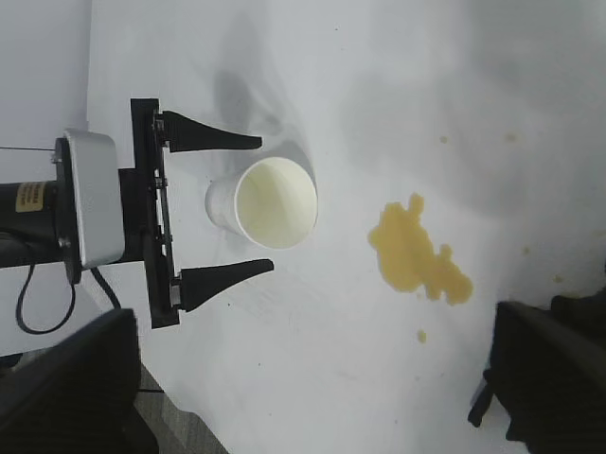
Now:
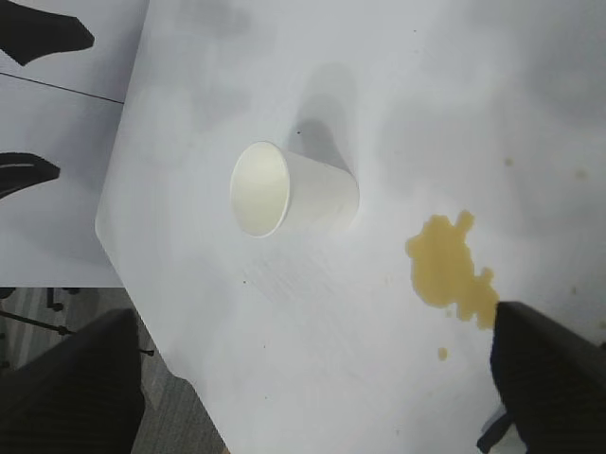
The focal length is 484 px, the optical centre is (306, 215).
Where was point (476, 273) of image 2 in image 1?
[436, 252]
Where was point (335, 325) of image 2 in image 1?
[320, 329]
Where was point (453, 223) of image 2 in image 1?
[406, 208]
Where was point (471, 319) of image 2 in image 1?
[440, 297]
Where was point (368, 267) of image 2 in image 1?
[339, 266]
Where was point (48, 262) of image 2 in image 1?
[44, 322]
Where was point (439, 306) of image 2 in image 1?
[409, 291]
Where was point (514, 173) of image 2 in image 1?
[451, 149]
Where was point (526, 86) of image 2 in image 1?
[446, 63]
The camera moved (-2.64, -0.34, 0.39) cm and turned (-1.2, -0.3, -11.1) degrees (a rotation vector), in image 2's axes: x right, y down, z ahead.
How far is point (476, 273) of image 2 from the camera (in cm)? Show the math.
In image 1: (436, 252)
Lens distortion: small
With the camera's turn undone = (436, 252) rotated by (1.2, 0.3, 11.1) degrees = (430, 266)
Disparity in x = 430 − 476 = -46 px
Pixels from centre = 430 − 306 = 124 px
Depth = (focal length × move right − pixels from centre × move ahead) / disparity = (484 × (-2.64) − 124 × 0.39) / (-46) = (-1277.76 − 48.36) / (-46) = -1326.12 / (-46) = 28.8 cm
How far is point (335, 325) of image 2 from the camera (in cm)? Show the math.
In image 1: (320, 329)
Lens distortion: small
With the camera's turn undone = (320, 329) rotated by (1.2, 0.3, 11.1) degrees = (301, 319)
Disparity in x = 301 − 335 = -34 px
Pixels from centre = 301 − 306 = -5 px
Depth = (focal length × move right − pixels from centre × move ahead) / disparity = (484 × (-2.64) − (-5) × 0.39) / (-34) = (-1277.76 − (-1.95)) / (-34) = -1275.81 / (-34) = 37.5 cm
